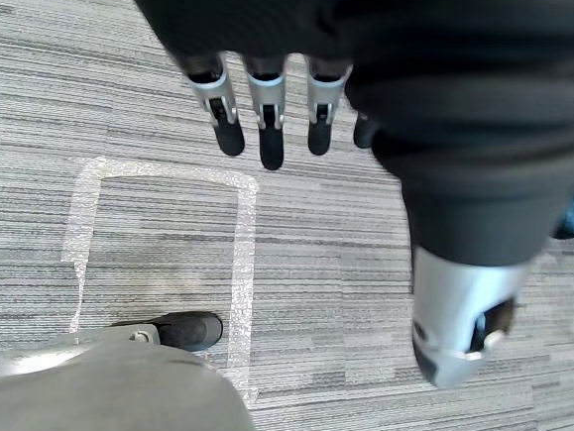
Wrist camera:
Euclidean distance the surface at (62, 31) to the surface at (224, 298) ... 0.591m.
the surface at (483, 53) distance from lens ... 0.041m.
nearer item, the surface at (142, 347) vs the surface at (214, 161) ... The surface at (142, 347).
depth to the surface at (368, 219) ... 0.645m.
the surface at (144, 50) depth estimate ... 0.613m.
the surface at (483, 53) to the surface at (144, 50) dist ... 0.721m.
